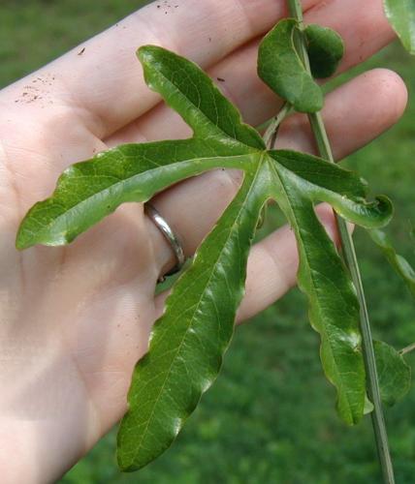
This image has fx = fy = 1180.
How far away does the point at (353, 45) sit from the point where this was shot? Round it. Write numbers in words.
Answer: Thirty-three centimetres.
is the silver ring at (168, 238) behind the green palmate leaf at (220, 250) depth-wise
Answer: Yes.
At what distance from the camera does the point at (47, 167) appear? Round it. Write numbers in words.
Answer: Thirty-one centimetres.
